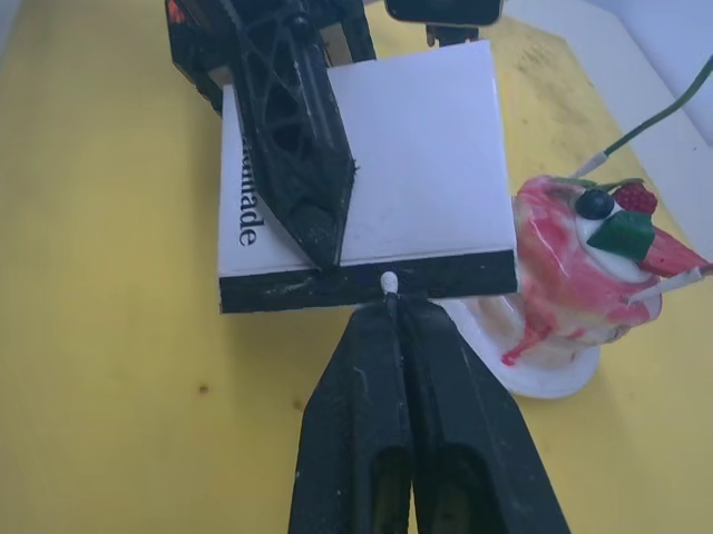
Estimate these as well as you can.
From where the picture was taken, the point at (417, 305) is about 9 cm away.
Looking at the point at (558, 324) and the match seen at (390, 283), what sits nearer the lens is the match seen at (390, 283).
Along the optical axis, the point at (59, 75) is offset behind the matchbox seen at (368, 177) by 9 cm.
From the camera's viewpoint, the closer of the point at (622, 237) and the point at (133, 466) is the point at (133, 466).
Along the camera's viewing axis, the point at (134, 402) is 15 cm out.
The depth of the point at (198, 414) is 16 cm.
